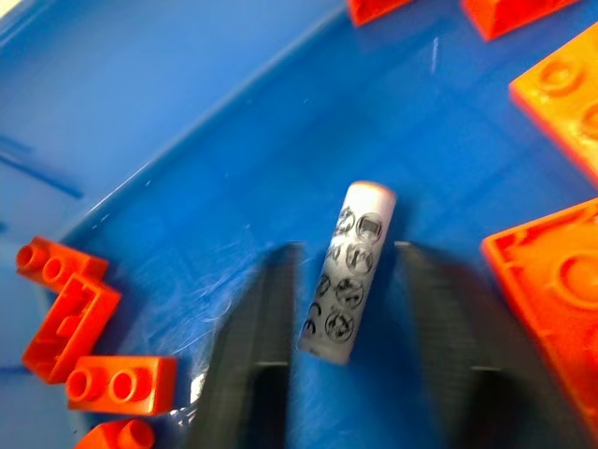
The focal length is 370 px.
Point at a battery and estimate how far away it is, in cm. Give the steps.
Pixel: (331, 326)
Endpoints: (321, 357), (376, 183)
Span in pixels = √((376 − 321)² + (357 − 183)²) = 182 px
Physical span ≈ 5.2 cm
Distance from the camera = focal length × physical span / span in pixels = 370 × 5.2 / 182 = 10.6 cm
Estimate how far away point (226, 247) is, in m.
0.14
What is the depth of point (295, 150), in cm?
13.8
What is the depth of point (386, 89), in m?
0.13
